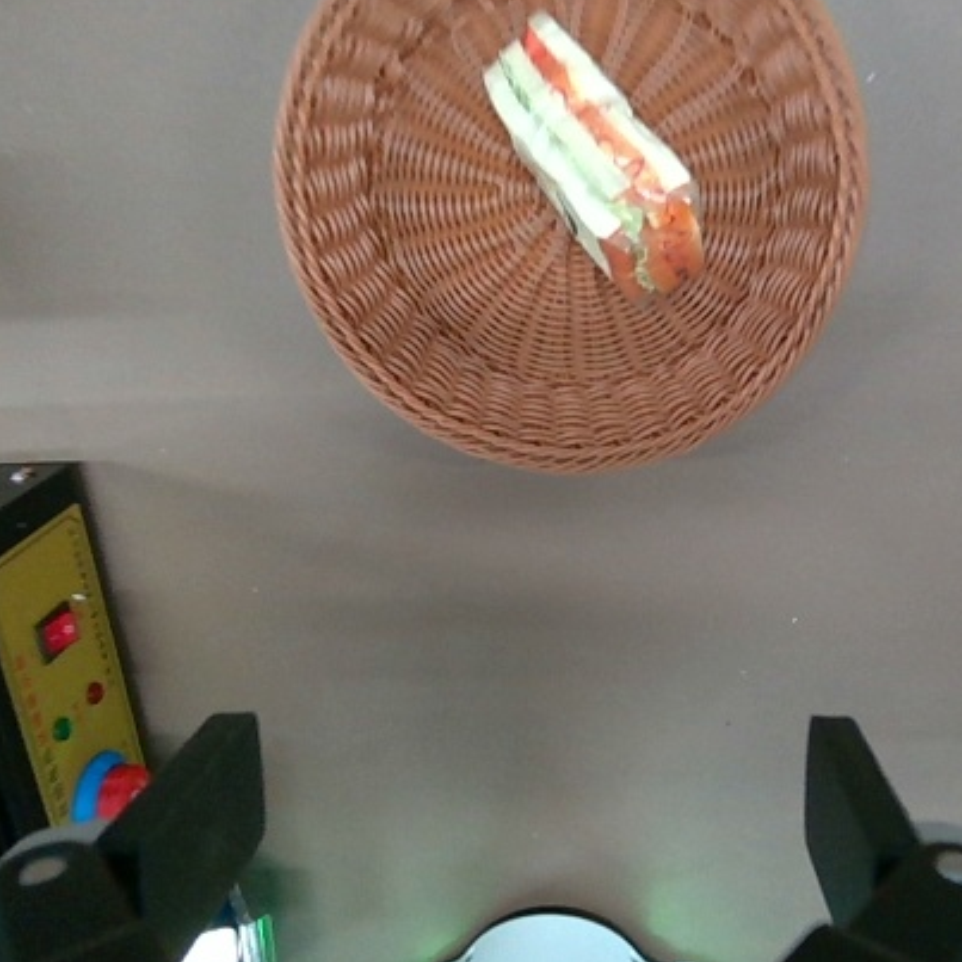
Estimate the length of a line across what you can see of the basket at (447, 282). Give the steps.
Physical span ≈ 29.1 cm
Edges: (275, 167), (865, 167)
Apparent span = 865 - 275 = 590 px
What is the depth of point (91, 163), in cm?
51.2
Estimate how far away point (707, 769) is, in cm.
63.6
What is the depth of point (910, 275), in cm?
52.3
